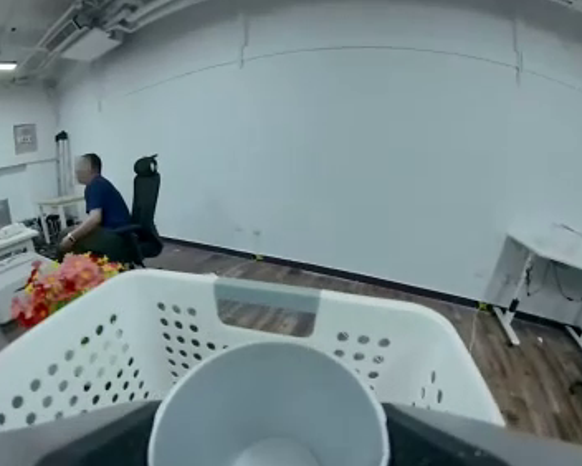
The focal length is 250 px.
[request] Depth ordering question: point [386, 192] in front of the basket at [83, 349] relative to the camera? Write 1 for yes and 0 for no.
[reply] 0
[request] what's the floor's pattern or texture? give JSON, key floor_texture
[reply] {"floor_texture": "wood grain planks"}
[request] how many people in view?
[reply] just one person
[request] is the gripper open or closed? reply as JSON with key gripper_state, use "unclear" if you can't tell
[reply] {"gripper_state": "unclear"}
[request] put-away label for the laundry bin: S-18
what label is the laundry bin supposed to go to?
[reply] The laundry bin goes to S-18.
